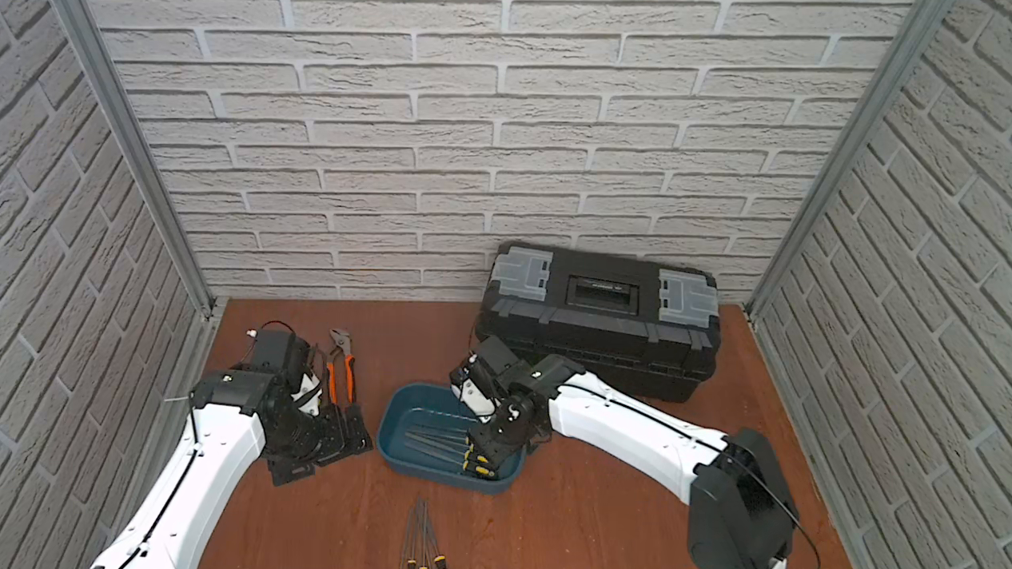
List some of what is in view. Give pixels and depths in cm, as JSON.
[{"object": "file two yellow black handle", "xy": [410, 567], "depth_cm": 87.2}, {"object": "file nine yellow black handle", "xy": [464, 451], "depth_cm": 99.7}]
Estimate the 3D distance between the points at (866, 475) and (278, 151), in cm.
112.0
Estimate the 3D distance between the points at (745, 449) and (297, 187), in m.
0.861
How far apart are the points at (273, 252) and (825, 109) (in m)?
1.015
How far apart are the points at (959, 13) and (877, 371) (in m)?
0.505
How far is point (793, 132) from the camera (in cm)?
97.5
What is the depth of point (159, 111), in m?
0.945
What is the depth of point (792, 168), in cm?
102.2
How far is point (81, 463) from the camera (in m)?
0.863
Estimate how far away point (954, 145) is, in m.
0.780
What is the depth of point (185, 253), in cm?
114.5
